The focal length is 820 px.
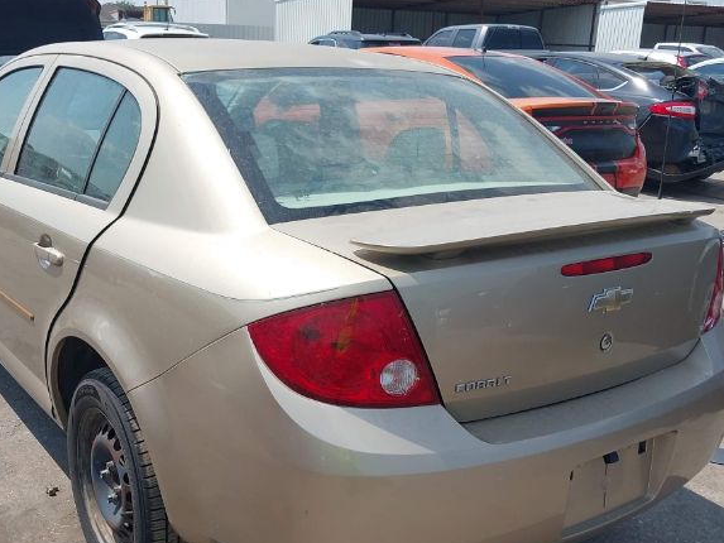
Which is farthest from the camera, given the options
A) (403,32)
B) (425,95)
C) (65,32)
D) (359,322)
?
(403,32)

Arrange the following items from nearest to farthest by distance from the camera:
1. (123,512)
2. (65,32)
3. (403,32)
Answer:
(123,512)
(65,32)
(403,32)

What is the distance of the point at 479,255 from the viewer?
2047 mm

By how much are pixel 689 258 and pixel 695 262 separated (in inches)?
1.5

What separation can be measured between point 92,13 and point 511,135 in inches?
275

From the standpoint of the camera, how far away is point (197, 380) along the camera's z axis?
200 cm

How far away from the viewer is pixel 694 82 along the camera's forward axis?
384 inches

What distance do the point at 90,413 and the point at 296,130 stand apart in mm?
1107

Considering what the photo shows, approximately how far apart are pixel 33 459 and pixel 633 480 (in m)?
2.42

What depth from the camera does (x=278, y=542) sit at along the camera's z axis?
6.38ft

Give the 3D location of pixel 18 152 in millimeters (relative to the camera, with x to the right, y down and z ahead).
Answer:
(-1359, -473, 3162)

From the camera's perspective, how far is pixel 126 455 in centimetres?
231

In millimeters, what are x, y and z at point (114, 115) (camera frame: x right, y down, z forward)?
(-820, -517, 2667)

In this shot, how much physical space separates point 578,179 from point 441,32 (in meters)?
15.8

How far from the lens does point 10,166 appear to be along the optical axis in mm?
3181

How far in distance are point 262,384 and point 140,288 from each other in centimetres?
55

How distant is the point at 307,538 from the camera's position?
189 cm

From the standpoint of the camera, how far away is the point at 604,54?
40.2 ft

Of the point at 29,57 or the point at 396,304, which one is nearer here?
the point at 396,304

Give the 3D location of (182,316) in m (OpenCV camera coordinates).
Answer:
(-0.45, 0.11, 2.04)

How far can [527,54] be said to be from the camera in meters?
10.8

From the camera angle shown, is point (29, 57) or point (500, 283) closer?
point (500, 283)
